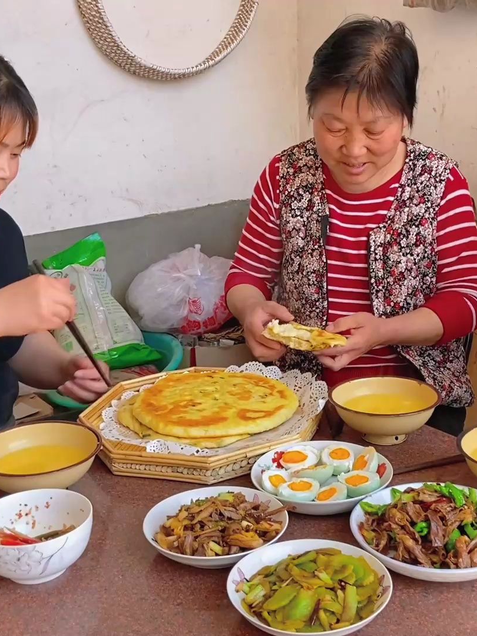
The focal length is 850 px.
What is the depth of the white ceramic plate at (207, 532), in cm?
137.2
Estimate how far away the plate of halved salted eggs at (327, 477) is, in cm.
147.5
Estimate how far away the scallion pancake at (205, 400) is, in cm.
172.5
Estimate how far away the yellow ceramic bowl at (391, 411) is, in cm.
166.3
